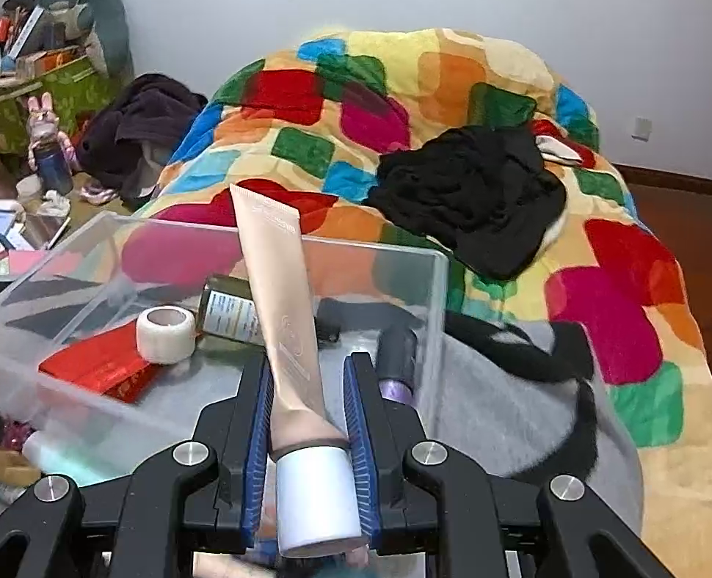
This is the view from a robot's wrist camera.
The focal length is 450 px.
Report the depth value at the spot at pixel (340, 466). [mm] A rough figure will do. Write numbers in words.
Ninety-two millimetres
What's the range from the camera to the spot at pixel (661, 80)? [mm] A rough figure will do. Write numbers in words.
One thousand four hundred twenty-two millimetres
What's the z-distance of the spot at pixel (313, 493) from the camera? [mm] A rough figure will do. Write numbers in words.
Eighty-six millimetres
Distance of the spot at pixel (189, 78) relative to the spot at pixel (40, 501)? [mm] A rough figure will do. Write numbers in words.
One thousand nine hundred fifty-two millimetres
